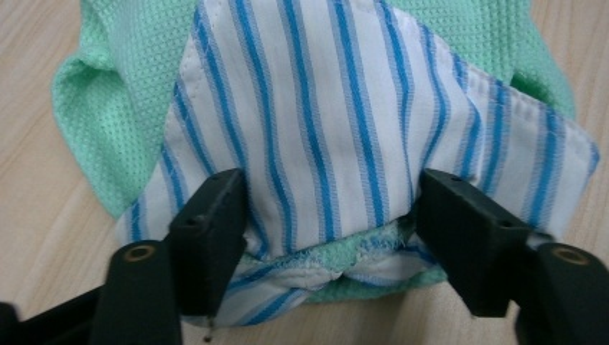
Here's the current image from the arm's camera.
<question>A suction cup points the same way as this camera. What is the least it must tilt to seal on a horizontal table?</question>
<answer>around 15 deg</answer>
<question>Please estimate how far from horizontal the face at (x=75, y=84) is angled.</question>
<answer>around 41 deg</answer>
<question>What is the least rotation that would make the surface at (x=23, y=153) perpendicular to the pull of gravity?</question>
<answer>around 0 deg</answer>
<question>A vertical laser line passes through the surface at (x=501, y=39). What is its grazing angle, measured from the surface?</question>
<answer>around 65 deg</answer>
